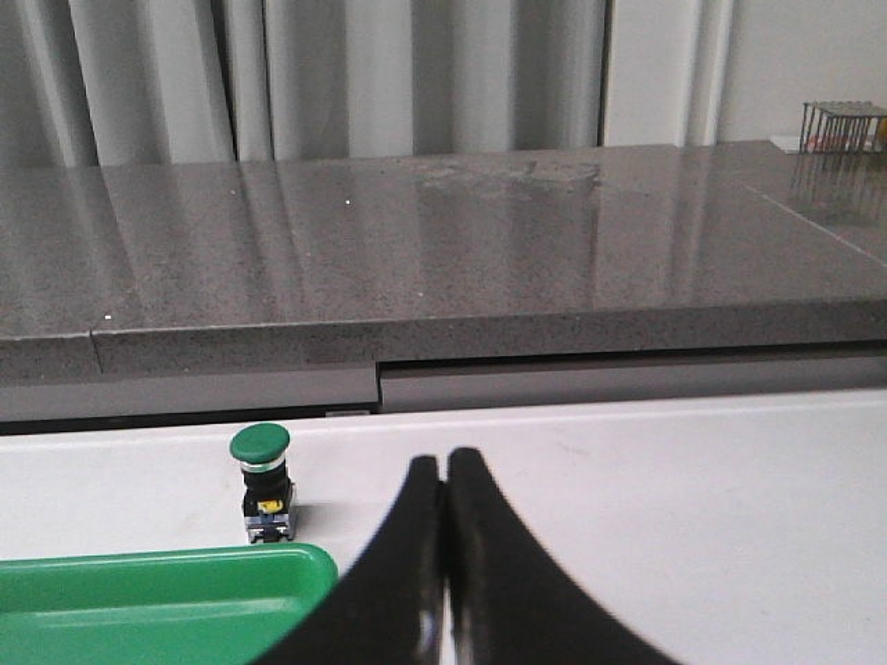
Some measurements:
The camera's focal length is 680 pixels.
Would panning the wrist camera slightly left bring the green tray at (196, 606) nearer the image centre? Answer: Yes.
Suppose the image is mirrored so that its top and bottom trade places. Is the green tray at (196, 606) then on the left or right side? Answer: Left.
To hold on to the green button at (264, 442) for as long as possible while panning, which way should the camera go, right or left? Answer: Left.
